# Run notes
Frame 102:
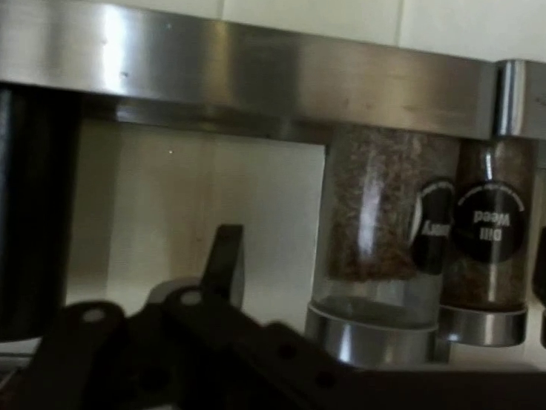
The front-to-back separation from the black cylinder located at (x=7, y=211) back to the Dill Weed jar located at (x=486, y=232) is 40 mm.
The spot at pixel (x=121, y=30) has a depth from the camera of 147 mm.
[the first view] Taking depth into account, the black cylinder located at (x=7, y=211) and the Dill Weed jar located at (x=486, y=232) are 167 mm apart.
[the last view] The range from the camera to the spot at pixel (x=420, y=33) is 253 mm.
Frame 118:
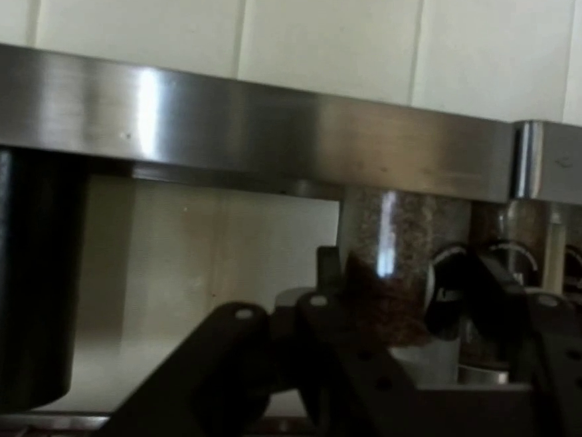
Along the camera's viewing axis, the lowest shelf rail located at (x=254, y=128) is 132 mm out.
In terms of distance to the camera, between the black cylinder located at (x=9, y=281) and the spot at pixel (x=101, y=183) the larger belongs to the spot at pixel (x=101, y=183).
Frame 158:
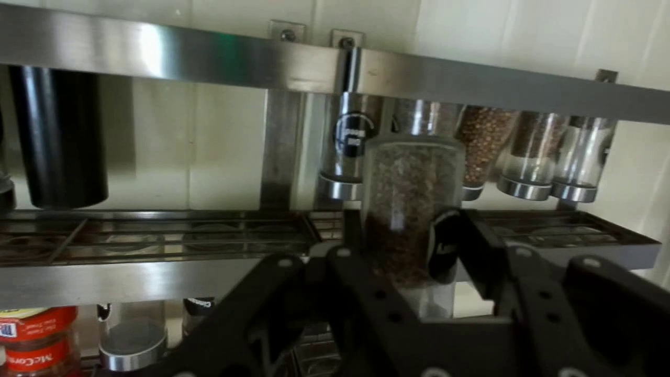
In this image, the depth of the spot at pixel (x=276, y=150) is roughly 300 mm.
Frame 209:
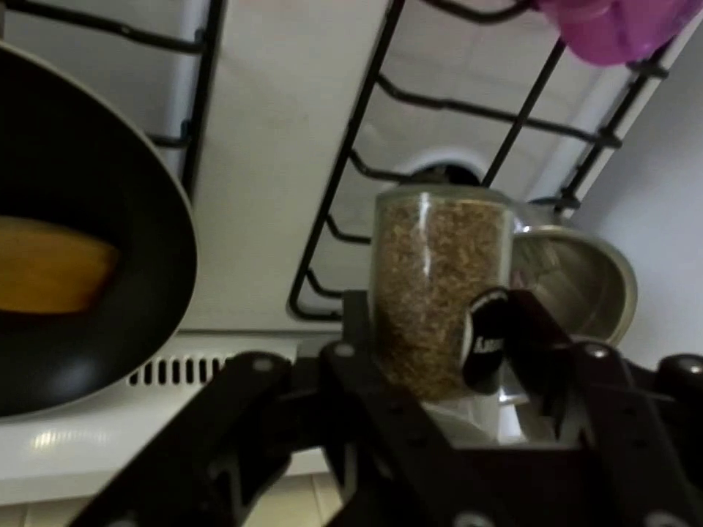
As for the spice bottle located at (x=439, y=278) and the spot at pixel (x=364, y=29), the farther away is the spot at pixel (x=364, y=29).
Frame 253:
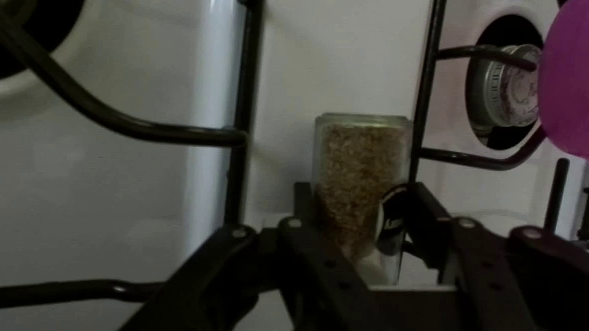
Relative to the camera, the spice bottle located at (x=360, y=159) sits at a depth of 140 mm.
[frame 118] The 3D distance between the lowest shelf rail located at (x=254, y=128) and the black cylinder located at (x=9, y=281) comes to 85 mm.
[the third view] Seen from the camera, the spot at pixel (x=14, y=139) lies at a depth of 219 mm.
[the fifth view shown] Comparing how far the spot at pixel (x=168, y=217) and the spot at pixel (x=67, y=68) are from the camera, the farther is the spot at pixel (x=168, y=217).
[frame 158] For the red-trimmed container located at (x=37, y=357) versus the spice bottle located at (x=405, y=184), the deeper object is the red-trimmed container.
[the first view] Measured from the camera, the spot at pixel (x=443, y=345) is 256 mm away.
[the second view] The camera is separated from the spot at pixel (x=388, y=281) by 150 mm.
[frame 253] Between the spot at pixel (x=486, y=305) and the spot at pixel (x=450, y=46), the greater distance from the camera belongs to the spot at pixel (x=450, y=46).
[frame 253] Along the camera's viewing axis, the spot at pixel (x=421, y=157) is 214 mm out.
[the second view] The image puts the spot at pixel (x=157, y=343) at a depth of 215 mm.
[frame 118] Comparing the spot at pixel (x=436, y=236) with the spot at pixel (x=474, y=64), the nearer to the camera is the spot at pixel (x=436, y=236).
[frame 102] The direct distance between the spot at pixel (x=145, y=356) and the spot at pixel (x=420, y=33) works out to 203 mm.
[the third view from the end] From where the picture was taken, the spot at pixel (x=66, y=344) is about 270 mm away.
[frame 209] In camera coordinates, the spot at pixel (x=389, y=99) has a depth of 378 mm.
